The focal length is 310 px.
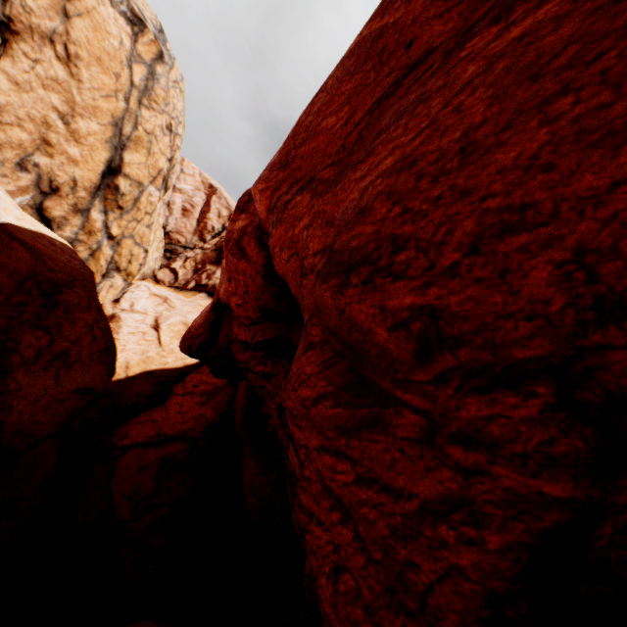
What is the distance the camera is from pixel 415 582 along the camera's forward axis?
8.71 ft

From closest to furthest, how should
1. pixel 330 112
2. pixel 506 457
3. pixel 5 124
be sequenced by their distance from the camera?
pixel 506 457 < pixel 330 112 < pixel 5 124

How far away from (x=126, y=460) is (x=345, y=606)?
1683 centimetres

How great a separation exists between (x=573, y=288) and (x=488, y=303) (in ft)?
1.50

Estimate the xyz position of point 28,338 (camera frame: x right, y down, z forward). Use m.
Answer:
(-4.26, 0.37, 4.69)

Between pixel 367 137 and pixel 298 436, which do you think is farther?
pixel 298 436

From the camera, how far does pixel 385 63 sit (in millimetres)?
3834

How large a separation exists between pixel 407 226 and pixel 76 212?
19.9 meters

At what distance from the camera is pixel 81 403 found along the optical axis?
221 inches

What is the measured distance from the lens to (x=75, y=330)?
5.16 meters

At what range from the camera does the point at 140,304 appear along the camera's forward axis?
21.0 m

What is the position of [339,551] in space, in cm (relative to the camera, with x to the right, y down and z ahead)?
(28, 253, 333)

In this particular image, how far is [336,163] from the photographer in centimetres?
416

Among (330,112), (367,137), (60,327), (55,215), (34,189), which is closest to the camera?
(367,137)

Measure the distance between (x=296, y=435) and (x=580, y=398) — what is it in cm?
343

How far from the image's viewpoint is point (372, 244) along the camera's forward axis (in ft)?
8.93

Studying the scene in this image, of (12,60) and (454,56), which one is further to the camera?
(12,60)

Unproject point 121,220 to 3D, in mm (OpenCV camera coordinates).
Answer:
(-11866, -5736, 19422)

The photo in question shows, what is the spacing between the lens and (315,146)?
4496 mm

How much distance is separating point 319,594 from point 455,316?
11.6 ft

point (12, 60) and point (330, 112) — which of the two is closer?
point (330, 112)

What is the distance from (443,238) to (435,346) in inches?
31.5

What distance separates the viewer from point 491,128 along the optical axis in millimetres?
2357
